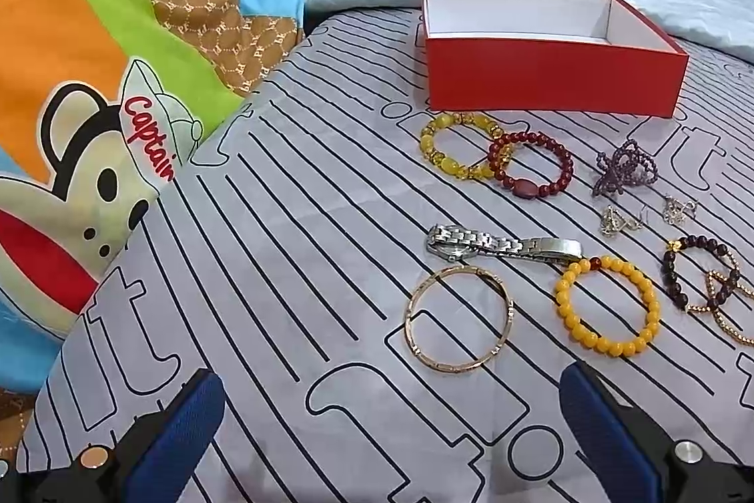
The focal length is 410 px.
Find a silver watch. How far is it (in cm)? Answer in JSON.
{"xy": [502, 243], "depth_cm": 23.3}
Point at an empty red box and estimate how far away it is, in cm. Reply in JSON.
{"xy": [552, 71], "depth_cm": 28.6}
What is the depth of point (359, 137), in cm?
31.0
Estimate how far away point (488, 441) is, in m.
0.165
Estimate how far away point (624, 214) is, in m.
0.238
